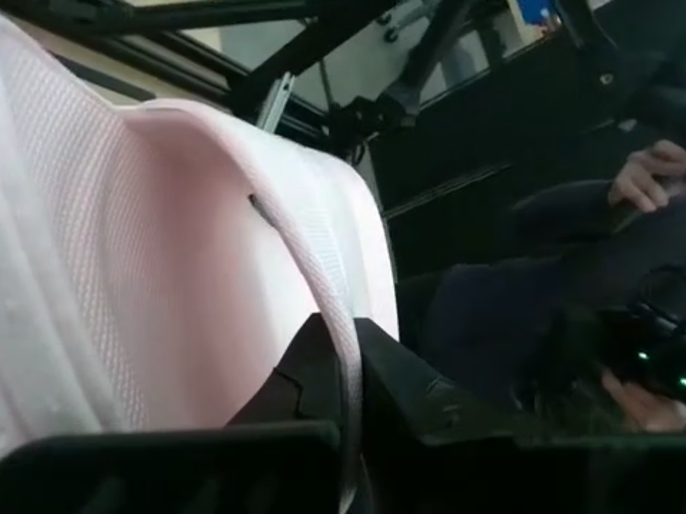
In the depth comparison of the surface at x=46, y=26 and the surface at x=346, y=356, the closer one is the surface at x=346, y=356.
Straight-line distance, the surface at x=443, y=126 to the surface at x=332, y=313: 2418 mm.
The distance of the surface at x=346, y=356 from the surface at x=406, y=206 is about 2281 mm.
The surface at x=167, y=46 lies at roughly 587 mm from the camera.
Weighing the surface at x=603, y=217 against the surface at x=406, y=206 for camera distance, the nearer is the surface at x=603, y=217.
The distance from the camera to the surface at x=332, y=313 is 91 mm.
A straight line from the surface at x=167, y=46 to the surface at x=46, y=26 would be 164 mm long.
